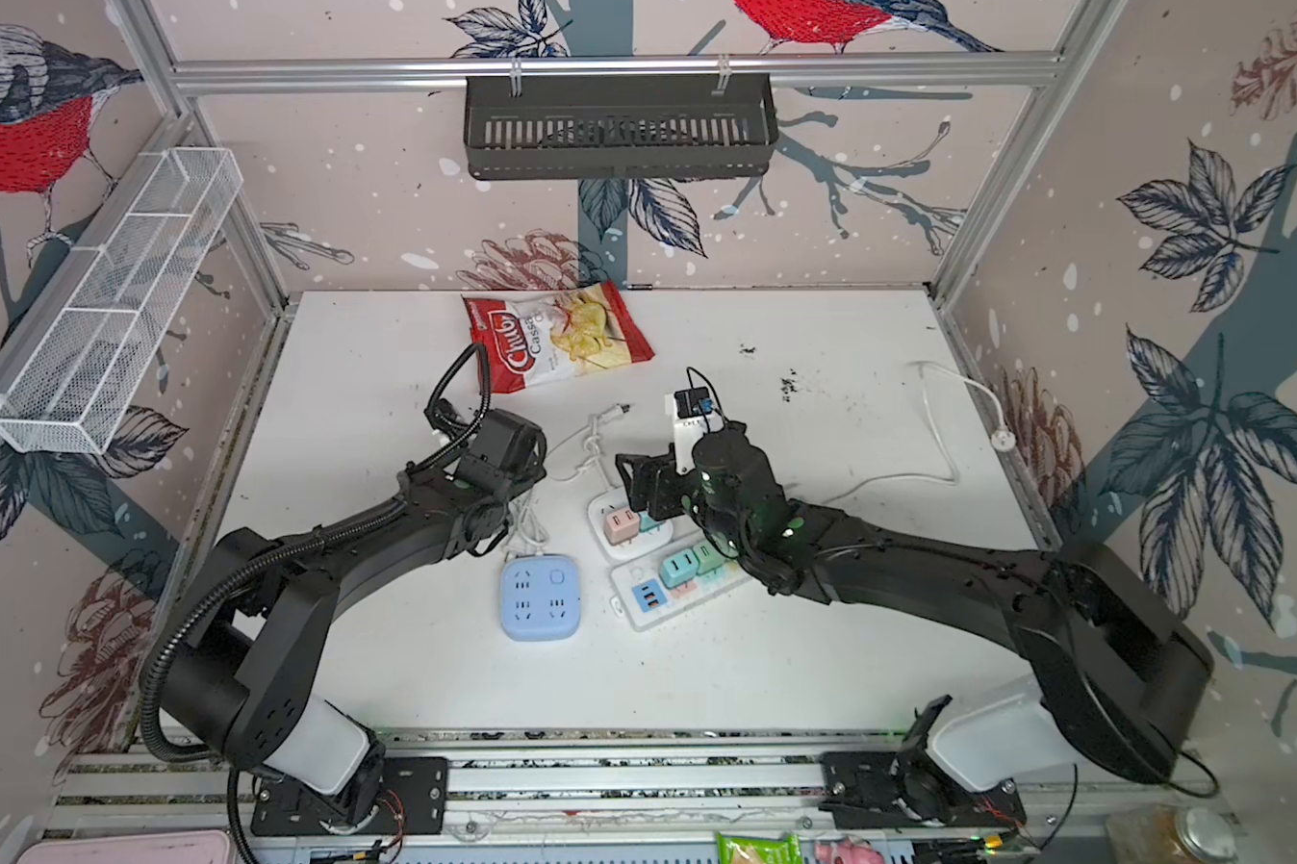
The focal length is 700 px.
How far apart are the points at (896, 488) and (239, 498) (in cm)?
92.3
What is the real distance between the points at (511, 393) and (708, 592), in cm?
41.3
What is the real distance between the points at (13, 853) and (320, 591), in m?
0.570
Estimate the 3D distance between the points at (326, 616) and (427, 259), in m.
0.839
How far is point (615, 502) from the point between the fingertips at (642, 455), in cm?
11.1
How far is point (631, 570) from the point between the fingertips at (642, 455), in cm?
14.9
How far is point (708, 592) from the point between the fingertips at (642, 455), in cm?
18.8
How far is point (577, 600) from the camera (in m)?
0.871
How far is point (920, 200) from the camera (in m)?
1.136
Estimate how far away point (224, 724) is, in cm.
43.4
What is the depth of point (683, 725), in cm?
80.4
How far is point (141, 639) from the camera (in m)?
0.906
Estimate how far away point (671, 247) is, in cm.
122.0
